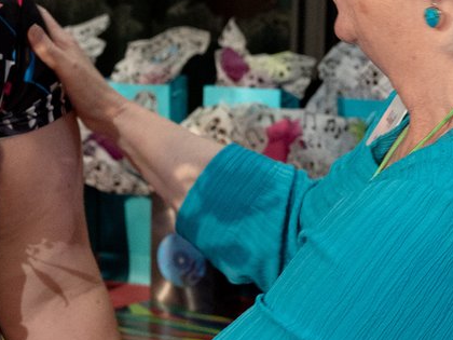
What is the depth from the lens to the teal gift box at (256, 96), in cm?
314.6
